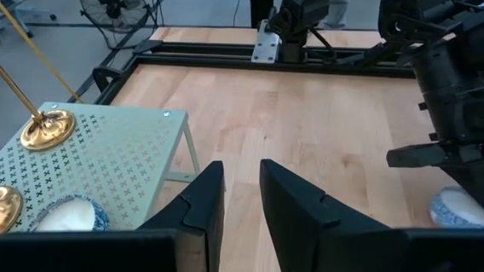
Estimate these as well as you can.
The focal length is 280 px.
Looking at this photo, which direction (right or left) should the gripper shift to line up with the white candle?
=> left
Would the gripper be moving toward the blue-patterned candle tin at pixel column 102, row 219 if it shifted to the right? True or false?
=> false
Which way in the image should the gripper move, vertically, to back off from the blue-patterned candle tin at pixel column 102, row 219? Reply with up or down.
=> up
